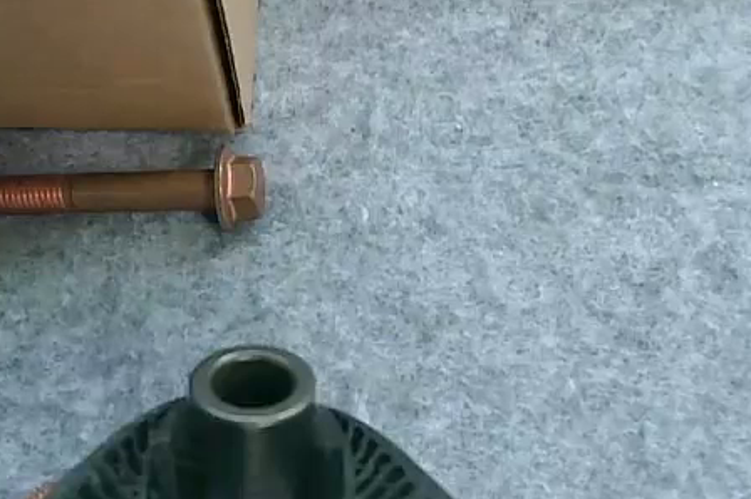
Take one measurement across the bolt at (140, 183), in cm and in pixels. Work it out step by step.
Real size ≈ 6.2 cm
Edge pixels: (11, 175), (264, 191)
Apparent size = √((264 - 11)² + (191 - 175)²) = 254 px
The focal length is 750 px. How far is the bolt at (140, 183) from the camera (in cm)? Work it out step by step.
Depth = focal length × real size / apparent size = 750 × 6.2 / 254 = 18.3 cm
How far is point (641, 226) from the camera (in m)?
0.19
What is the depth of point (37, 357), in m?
0.18
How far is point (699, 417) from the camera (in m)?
0.17
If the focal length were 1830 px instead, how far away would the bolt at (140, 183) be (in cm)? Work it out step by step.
Depth = focal length × real size / apparent size = 1830 × 6.2 / 254 = 44.7 cm
